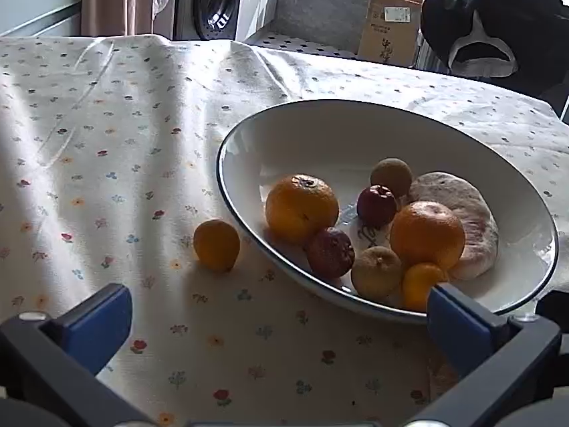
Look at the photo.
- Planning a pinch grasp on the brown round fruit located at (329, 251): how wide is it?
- Approx. 2.4 cm
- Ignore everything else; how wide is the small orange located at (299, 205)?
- Approx. 3.9 cm
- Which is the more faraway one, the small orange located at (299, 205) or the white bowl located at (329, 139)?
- The white bowl
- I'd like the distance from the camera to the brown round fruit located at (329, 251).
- Approx. 24.8 cm
